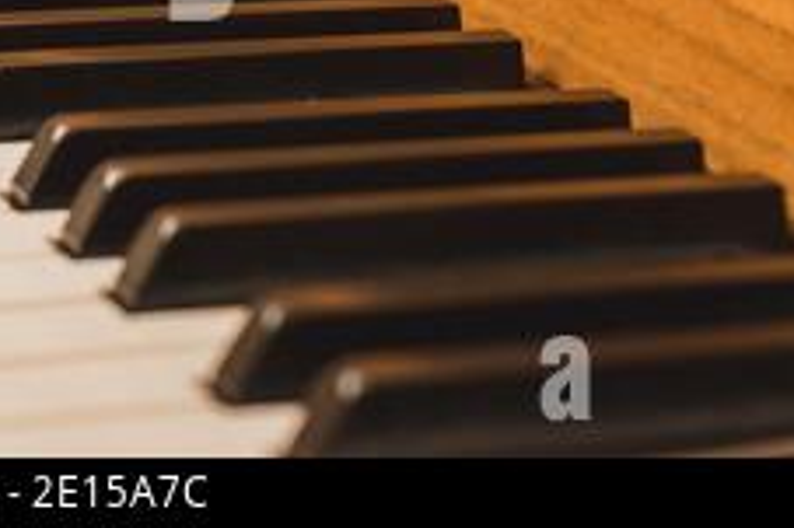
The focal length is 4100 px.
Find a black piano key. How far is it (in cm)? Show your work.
Position in the image: (435, 232)
Opposite edges: (127, 260), (778, 204)
Size in pixels = √((778 − 127)² + (260 − 204)²) = 653 px
Actual size ≈ 8.2 cm
Depth = focal length × actual size / size in pixels = 4100 × 8.2 / 653 = 51.5 cm
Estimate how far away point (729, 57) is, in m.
0.549
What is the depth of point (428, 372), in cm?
47.0
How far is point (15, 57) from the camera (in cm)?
58.2
